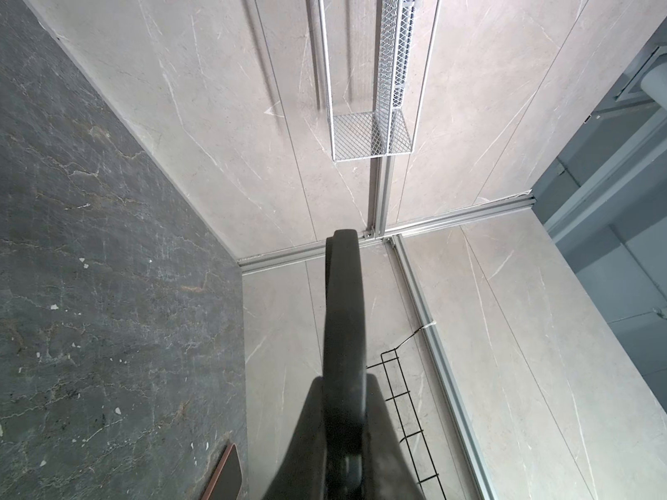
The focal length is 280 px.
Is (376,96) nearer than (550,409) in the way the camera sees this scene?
Yes

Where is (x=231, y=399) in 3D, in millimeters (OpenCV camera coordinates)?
(-204, 280, 584)

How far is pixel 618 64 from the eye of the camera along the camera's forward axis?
0.53 m

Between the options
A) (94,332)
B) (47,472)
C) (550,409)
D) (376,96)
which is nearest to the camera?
(47,472)

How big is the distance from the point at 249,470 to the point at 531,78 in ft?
3.20

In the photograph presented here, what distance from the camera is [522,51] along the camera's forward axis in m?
0.46

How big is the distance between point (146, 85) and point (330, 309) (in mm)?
479

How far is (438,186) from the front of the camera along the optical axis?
74.4 centimetres

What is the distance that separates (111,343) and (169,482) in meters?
0.18

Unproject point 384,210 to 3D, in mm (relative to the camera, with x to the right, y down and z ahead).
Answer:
(136, -99, 733)

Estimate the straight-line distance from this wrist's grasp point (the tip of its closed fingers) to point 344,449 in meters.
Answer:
0.02

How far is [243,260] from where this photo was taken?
0.84 meters

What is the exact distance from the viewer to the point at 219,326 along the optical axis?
593 mm

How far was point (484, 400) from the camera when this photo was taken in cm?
66.4

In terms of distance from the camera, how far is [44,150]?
27.8 centimetres

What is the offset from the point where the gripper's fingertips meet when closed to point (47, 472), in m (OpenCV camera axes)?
(-0.225, 0.114, 0.136)

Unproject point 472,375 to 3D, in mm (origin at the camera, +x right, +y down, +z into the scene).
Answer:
(346, 289, 690)

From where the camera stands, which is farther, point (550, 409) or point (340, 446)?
point (550, 409)

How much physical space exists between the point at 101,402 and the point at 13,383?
84 millimetres

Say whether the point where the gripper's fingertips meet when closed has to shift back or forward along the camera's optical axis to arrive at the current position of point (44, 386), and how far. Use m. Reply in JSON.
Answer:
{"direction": "forward", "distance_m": 0.144}

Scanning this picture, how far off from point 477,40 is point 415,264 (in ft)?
1.76

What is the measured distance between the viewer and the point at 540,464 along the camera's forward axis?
1.978 ft

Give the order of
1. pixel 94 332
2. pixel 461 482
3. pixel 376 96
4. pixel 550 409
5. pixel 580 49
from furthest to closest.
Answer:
pixel 550 409 > pixel 461 482 > pixel 580 49 > pixel 376 96 > pixel 94 332

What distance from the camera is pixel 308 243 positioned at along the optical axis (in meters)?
0.86

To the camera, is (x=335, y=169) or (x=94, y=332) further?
(x=335, y=169)

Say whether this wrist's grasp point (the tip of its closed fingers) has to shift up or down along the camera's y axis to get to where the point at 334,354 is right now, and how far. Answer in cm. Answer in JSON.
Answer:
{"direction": "up", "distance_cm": 2.1}

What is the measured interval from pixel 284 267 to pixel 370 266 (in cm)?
26.6
